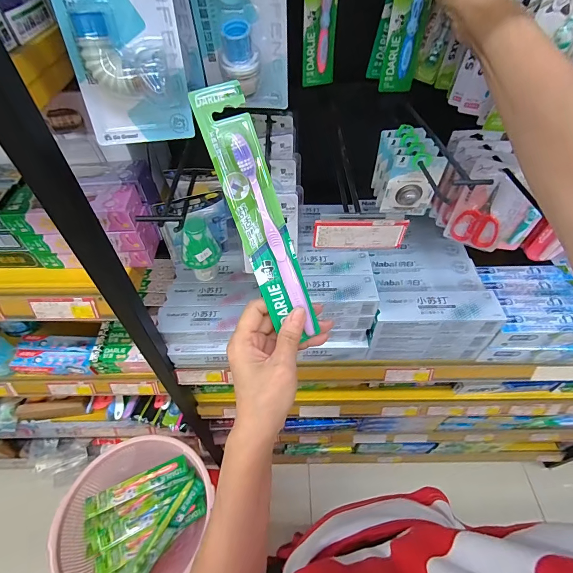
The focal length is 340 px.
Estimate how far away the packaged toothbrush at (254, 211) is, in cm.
28.9
